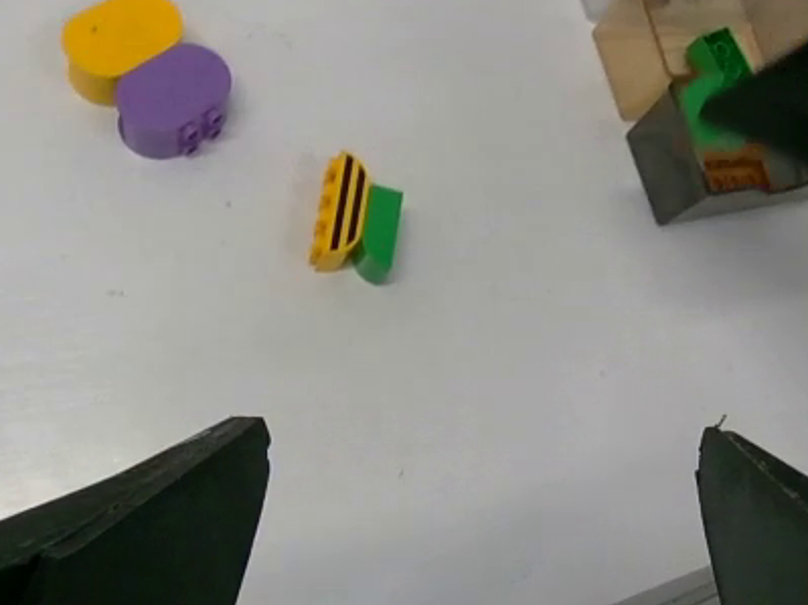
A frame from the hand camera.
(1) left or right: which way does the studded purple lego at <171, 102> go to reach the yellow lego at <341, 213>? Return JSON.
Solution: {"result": "right"}
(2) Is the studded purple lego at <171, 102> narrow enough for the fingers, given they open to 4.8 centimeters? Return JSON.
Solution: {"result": false}
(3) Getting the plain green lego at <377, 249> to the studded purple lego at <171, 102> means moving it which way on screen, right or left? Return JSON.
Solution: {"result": "left"}
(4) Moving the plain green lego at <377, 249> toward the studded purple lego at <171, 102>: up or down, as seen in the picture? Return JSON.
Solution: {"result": "up"}
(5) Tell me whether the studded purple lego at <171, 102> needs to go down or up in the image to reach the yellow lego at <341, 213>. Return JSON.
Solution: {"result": "down"}
